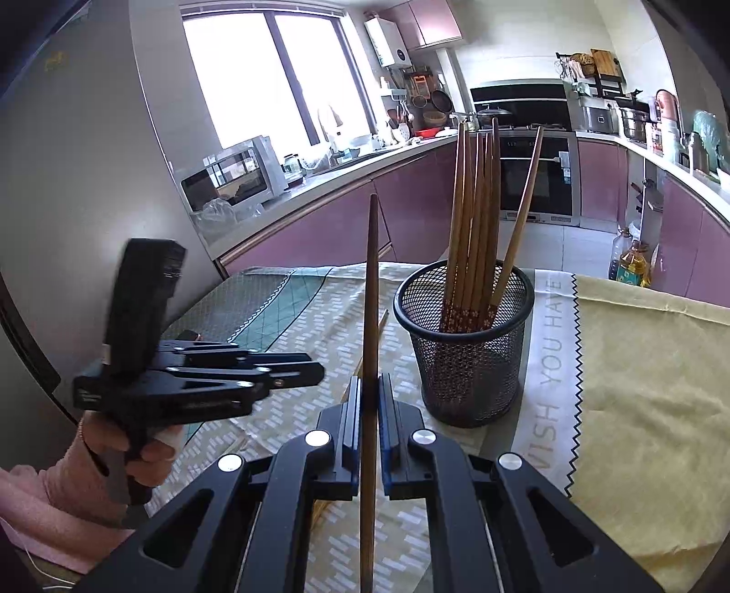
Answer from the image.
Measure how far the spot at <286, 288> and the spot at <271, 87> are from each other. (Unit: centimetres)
Around 160.9 centimetres.
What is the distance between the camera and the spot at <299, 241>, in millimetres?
That's 849 millimetres.
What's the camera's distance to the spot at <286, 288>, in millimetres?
That's 449 millimetres.
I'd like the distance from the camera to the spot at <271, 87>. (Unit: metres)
The spot at <271, 87> sits about 1.211 metres away.
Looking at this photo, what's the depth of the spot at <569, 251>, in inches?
About 58.6 inches.
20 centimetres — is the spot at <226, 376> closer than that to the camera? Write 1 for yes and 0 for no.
1
